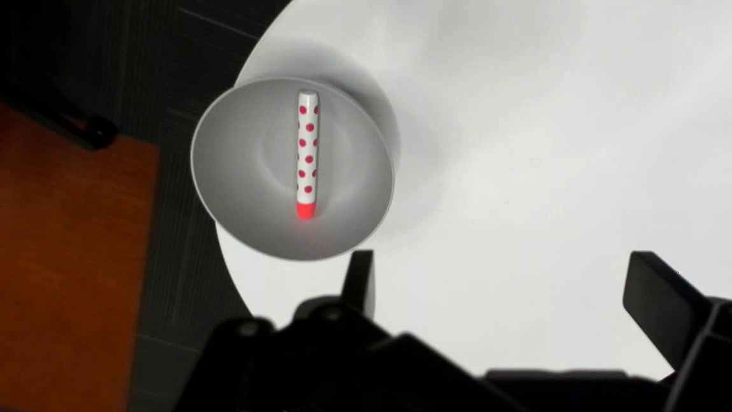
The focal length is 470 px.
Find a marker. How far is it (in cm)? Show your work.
Position in the image: (306, 153)
Edge pixels: (306, 220), (309, 91)
Size in the image = sqrt((309 - 306)^2 + (220 - 91)^2) = 129 px
Actual size: about 12.6 cm
Distance from the camera = focal length * actual size / size in the image = 470 * 12.6 / 129 = 45.9 cm
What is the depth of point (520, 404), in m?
0.086
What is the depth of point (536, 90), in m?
0.427
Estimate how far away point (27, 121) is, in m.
1.203
